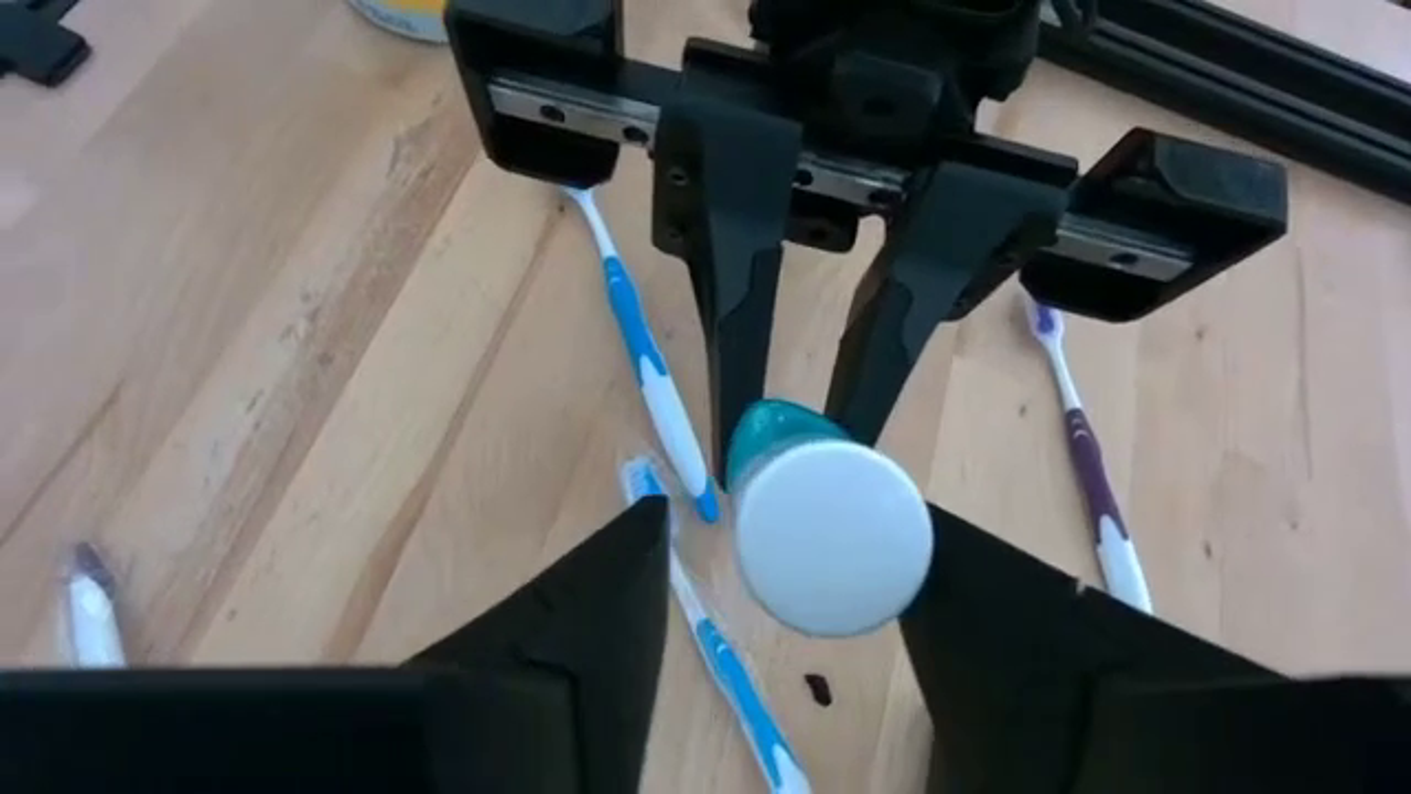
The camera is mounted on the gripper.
[request] Suppose the blue-and-white toothbrush near [761, 731] is moved to where the purple-handled toothbrush near [1118, 561] now sits. Which way does it go in the image, right or left?
[reply] Right.
[request] If the robot exchanged the positions of the blue-and-white toothbrush near [761, 731] and the purple-handled toothbrush near [1118, 561], would the blue-and-white toothbrush near [761, 731] appear on the right or left of the purple-handled toothbrush near [1118, 561]?
[reply] Right.
